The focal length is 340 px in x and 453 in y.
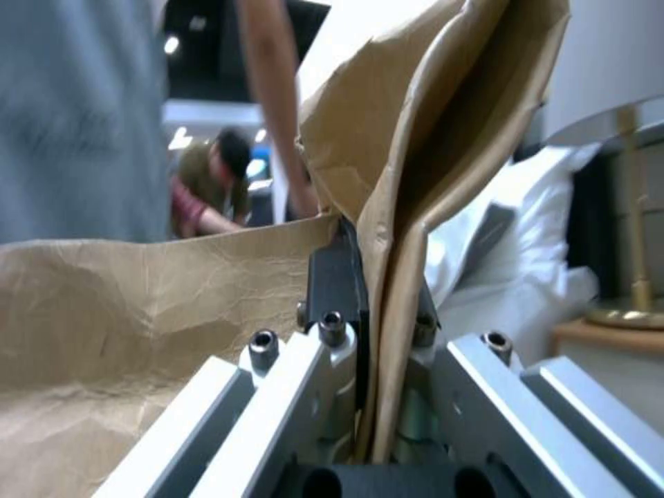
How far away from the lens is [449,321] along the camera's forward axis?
27.65 inches

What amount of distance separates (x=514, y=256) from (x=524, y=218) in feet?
0.29

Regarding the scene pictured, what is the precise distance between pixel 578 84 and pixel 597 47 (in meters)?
0.05

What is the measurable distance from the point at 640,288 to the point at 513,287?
0.24m

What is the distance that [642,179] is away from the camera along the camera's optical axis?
80.3 centimetres

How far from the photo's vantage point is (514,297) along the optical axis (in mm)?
761

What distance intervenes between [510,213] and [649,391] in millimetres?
390

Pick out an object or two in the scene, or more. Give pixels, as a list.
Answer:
- creased brown paper bag (387,229)

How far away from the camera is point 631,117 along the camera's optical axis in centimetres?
68.8

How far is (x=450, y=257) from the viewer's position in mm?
702

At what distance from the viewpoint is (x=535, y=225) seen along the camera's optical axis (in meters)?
0.86

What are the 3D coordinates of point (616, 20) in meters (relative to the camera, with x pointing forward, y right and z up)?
(0.625, 0.527, 0.323)

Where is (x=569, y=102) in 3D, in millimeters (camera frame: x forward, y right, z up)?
(688, 485, 230)

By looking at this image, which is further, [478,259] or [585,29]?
[478,259]

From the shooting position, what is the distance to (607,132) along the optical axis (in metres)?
0.79

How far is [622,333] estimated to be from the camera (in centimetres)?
64.5
